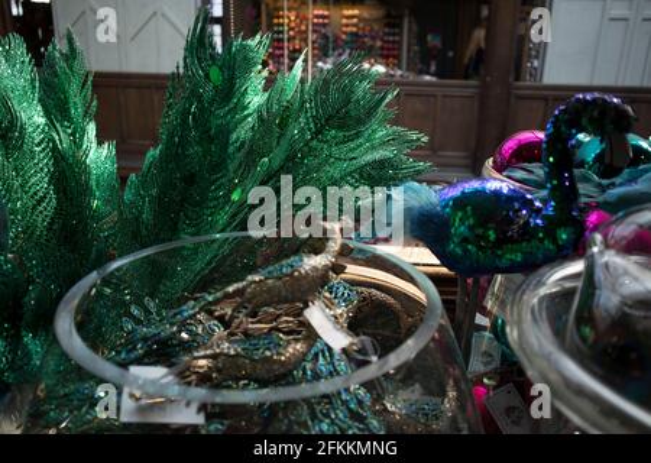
- What's the camera depth reading for the paper label tag at (156, 405)? [cm] Leave out the unit.
= 54.4
- How far into the scene is the glass bowl rim at (236, 397), counting from the camera? [cm] Leave out the unit.
= 52.0
- What distance is the magenta glittery ornament at (518, 149) from the camera at? [cm] Leave out the unit.
= 95.9
- In the actual world, the glass bowl rim at (236, 397) is how far from the magenta glittery ornament at (518, 149)? [cm] Leave out the unit.
= 54.1
- Is the spot at pixel (29, 158) less than 200 centimetres out from the lens? True or false?
= true
- Any idea how far the spot at pixel (496, 240) is from the paper label tag at (156, 405)? [cm] Leave out the unit.
= 27.8
